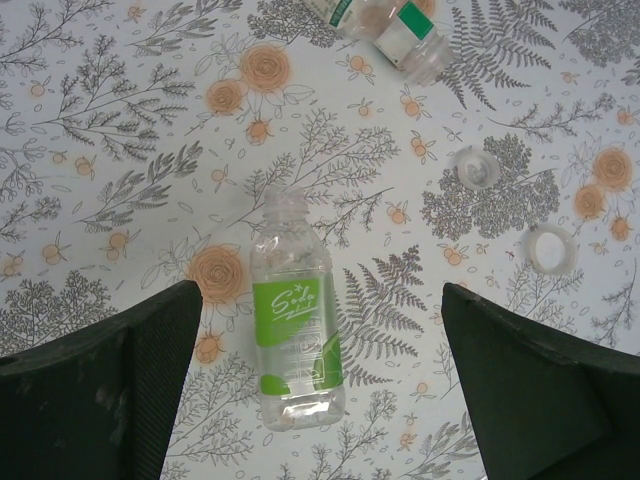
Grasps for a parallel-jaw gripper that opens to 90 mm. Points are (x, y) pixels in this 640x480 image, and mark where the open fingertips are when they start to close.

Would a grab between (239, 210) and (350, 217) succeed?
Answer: No

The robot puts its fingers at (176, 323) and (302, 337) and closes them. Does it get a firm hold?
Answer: No

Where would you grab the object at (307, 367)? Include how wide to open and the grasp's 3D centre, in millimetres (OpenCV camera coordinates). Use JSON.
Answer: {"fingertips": [[239, 312], [346, 307]], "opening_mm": 77, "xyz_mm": [-16, 49, 280]}

